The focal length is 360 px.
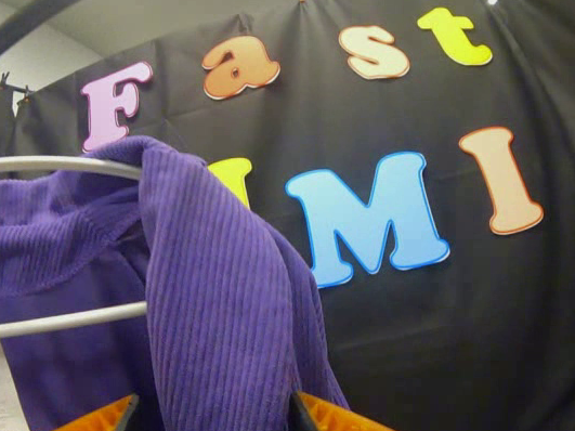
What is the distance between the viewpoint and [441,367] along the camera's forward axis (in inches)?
26.53

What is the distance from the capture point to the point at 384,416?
671 mm

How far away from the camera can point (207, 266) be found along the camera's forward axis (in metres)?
0.12

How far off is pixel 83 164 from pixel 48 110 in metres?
1.20

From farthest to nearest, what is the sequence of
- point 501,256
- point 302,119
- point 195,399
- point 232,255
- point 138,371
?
point 302,119, point 501,256, point 138,371, point 232,255, point 195,399

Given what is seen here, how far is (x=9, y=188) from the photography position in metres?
0.15

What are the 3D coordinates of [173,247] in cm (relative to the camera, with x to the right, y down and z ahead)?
(-4.2, 1.3, 12.3)

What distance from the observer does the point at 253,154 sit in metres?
0.85

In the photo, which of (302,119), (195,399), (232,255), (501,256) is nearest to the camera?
(195,399)

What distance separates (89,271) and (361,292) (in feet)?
2.16

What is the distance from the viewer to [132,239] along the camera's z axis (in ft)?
0.54

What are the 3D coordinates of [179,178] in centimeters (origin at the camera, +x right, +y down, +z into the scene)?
(-4.5, -1.8, 13.9)

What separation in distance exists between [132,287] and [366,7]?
3.753ft

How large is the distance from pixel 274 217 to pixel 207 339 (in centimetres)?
70.0

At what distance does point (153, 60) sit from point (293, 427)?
1.18 m

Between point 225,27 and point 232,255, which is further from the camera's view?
point 225,27

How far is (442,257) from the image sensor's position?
2.358 ft

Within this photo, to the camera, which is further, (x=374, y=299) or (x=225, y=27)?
(x=225, y=27)

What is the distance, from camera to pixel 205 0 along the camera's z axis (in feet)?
7.11

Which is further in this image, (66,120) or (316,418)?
(66,120)

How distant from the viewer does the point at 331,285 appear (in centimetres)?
75.2

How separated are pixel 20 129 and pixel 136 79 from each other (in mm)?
543

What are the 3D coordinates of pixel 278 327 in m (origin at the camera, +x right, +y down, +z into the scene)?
(-0.002, 0.048, 0.124)
